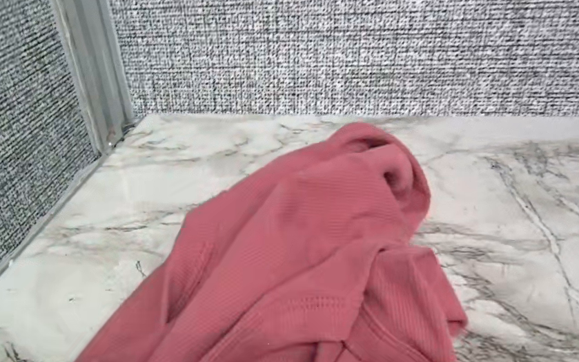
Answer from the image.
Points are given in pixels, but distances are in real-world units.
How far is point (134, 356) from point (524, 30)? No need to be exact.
Around 18 inches, point to point.
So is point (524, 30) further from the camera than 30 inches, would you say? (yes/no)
No
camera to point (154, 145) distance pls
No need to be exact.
It's roughly 17 inches from the lens.
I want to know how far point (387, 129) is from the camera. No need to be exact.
I'd say 18 inches.
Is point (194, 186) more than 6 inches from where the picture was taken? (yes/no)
Yes
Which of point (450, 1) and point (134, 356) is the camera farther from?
Point (450, 1).
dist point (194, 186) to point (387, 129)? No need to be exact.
I'd say 8 inches.
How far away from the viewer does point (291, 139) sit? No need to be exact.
Depth: 17 inches.
